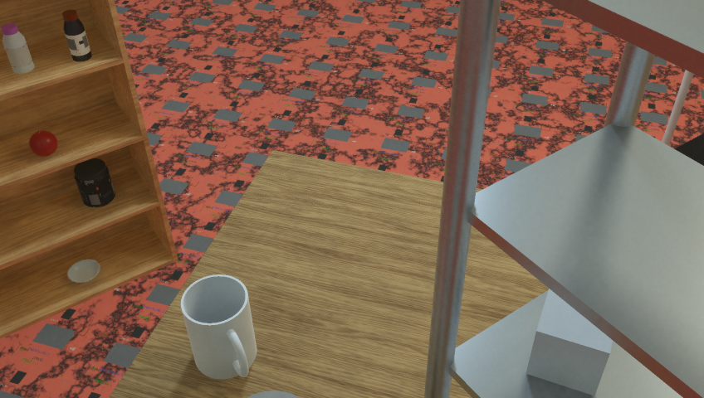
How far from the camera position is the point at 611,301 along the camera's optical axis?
1.257 feet

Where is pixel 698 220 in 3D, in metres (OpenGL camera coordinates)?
(0.207, -0.013, -0.430)

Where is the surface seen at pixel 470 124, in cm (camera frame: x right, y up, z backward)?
(6.5, 4.1, -39.5)

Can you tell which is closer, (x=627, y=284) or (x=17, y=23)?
(x=627, y=284)

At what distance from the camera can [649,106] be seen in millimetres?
2613

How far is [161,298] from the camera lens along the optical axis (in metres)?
1.950

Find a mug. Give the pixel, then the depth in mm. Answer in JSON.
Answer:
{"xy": [221, 336], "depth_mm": 866}

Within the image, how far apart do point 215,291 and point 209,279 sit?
0.024 metres

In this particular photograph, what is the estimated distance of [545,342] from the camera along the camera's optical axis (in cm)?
50.7

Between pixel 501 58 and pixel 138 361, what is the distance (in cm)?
227.0

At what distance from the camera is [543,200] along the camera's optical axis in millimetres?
445

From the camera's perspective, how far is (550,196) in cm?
44.8

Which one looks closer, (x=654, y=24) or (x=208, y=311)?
(x=654, y=24)

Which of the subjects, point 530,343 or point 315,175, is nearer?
point 530,343

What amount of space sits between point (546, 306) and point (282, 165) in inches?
31.13

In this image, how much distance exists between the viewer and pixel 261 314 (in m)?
1.001

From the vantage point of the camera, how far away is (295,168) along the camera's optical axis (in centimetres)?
124.6

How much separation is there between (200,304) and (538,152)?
1.723 m
